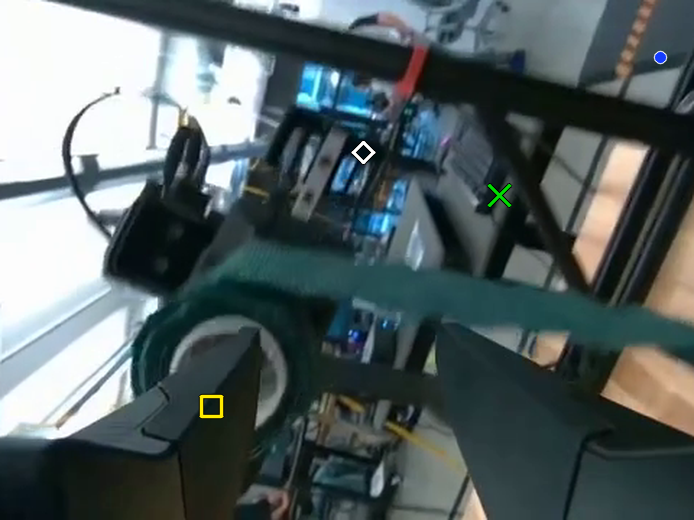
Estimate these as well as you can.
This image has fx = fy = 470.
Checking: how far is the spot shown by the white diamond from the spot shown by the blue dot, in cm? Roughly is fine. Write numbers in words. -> two hundred forty-six centimetres
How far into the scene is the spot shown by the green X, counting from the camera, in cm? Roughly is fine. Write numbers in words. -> ninety-one centimetres
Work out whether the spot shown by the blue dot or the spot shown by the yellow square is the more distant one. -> the spot shown by the blue dot
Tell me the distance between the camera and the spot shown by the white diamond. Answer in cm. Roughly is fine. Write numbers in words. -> twenty-four centimetres
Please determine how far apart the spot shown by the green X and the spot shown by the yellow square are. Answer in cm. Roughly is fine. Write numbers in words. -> ninety-one centimetres
